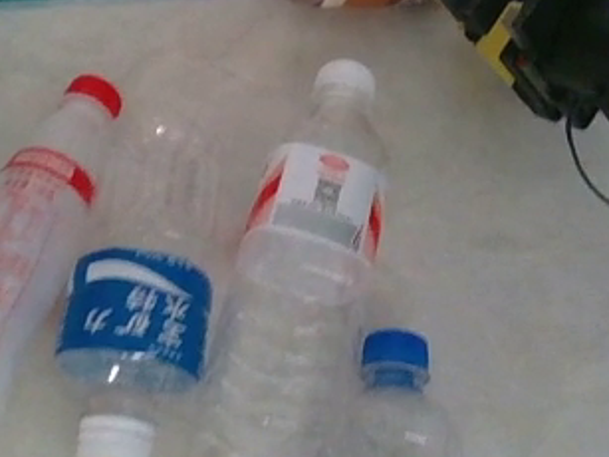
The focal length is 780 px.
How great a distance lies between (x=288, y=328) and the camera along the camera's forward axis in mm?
333

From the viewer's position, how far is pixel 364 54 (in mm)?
479

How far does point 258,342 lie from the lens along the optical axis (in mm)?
331

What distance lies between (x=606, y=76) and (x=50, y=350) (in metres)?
0.28

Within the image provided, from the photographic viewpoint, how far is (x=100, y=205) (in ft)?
1.24

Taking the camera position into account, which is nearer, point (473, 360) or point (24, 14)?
point (473, 360)

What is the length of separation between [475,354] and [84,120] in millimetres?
229

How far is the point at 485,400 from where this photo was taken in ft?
1.29

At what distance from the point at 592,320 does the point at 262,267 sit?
0.635 ft

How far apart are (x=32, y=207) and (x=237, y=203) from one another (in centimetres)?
11.6

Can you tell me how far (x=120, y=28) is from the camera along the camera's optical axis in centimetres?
45.0

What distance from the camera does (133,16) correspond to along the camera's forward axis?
45.6 centimetres

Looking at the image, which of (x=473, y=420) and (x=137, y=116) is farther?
(x=137, y=116)

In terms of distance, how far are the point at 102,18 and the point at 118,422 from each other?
252mm

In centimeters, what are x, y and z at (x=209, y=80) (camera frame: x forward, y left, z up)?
(44.6, 5.5, 8.5)

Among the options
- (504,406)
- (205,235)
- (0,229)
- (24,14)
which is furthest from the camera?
(24,14)

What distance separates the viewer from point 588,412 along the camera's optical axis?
1.317ft

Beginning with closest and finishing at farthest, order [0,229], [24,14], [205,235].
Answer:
[0,229] < [205,235] < [24,14]

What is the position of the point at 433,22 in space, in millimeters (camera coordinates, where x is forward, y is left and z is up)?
(503, -81, 130)

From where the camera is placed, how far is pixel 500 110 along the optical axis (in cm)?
48.0

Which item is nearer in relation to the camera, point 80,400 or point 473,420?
point 80,400

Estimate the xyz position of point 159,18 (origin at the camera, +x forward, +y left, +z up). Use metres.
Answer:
(0.459, 0.087, 0.125)
